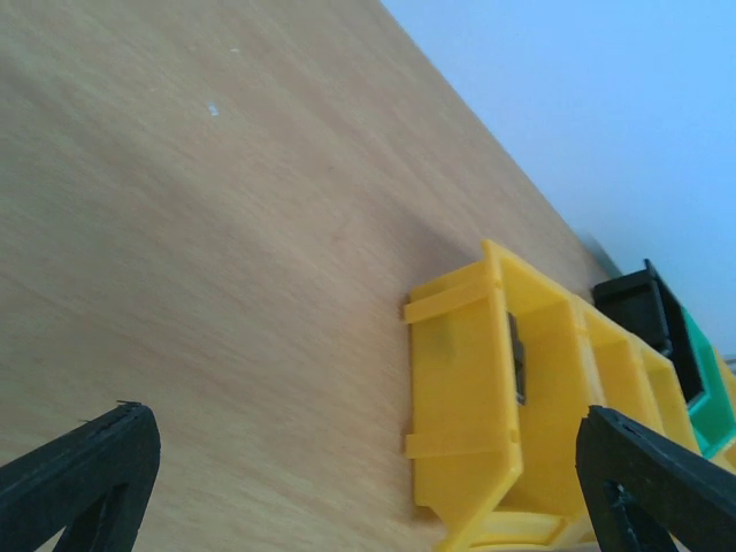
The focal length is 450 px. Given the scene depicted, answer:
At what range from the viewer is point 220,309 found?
0.746 ft

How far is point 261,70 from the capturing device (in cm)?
31.3

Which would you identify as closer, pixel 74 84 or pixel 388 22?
pixel 74 84

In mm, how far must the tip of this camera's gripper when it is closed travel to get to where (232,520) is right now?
138

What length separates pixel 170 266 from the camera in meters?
0.217

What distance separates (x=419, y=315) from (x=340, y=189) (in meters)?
0.107

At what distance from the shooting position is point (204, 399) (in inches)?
8.09

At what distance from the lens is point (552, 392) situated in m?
0.329

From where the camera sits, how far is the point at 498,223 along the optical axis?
49.5cm

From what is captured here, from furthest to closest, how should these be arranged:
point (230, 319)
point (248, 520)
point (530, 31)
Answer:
point (530, 31) > point (230, 319) > point (248, 520)

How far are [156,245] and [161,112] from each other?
0.081 metres

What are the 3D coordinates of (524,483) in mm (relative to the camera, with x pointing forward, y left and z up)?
(321, -115, -152)

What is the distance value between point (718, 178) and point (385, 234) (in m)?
0.491

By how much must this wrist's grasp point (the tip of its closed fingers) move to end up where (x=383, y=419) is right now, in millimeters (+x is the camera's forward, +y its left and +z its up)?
(182, -11, -56)

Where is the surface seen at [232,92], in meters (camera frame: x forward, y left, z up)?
(0.287, 0.084, 0.115)

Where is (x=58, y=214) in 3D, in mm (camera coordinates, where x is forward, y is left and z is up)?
(190, 131, 25)

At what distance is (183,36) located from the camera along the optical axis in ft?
0.901

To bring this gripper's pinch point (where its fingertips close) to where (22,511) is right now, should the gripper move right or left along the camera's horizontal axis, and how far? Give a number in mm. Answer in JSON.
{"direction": "left", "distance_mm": 46}

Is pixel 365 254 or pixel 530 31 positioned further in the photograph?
pixel 530 31

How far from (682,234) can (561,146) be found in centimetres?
23.6

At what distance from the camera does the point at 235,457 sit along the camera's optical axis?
0.206 metres

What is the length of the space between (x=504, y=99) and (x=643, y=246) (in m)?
0.326

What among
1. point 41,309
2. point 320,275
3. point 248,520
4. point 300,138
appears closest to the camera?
point 41,309

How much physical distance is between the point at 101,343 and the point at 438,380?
190 mm

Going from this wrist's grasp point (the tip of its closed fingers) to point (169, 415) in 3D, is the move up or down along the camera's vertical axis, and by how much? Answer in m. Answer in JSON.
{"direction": "down", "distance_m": 0.028}

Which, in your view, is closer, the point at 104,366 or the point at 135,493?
the point at 135,493

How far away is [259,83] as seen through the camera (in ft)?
1.010
